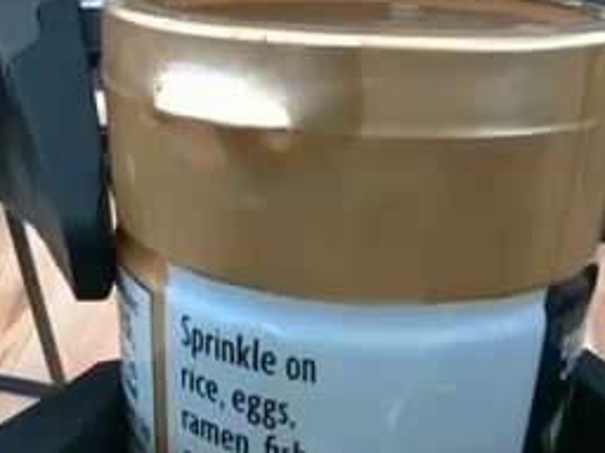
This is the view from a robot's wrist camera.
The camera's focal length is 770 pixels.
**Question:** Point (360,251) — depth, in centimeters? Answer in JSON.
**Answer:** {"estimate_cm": 6.6}

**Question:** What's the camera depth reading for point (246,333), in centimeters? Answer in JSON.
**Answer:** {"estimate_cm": 7.0}

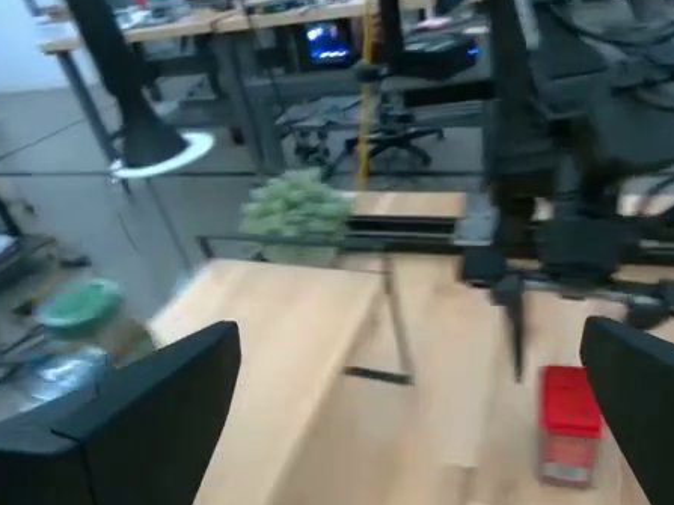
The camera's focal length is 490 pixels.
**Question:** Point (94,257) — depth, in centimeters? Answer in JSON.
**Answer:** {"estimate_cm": 268.2}

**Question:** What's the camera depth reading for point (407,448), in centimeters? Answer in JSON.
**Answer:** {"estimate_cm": 45.6}

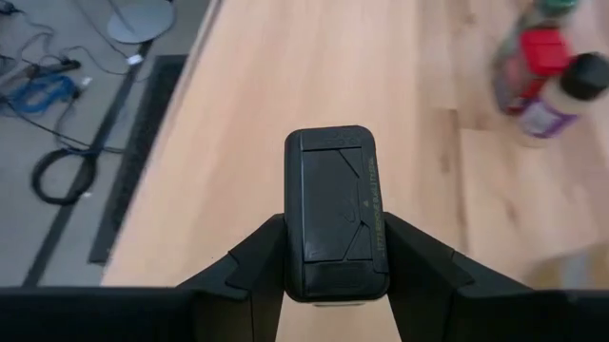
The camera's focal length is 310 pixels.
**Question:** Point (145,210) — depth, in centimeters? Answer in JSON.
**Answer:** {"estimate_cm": 21.9}

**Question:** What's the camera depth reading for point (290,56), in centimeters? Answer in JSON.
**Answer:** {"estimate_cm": 27.5}

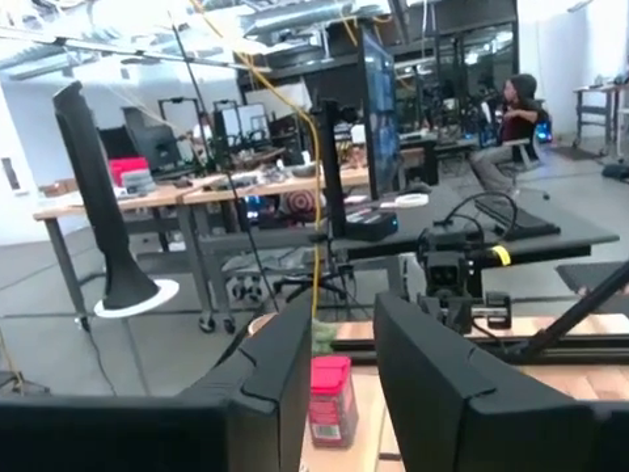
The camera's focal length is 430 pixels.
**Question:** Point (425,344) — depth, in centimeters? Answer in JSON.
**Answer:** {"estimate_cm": 7.5}

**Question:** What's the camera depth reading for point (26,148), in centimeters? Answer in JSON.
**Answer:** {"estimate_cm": 525.5}

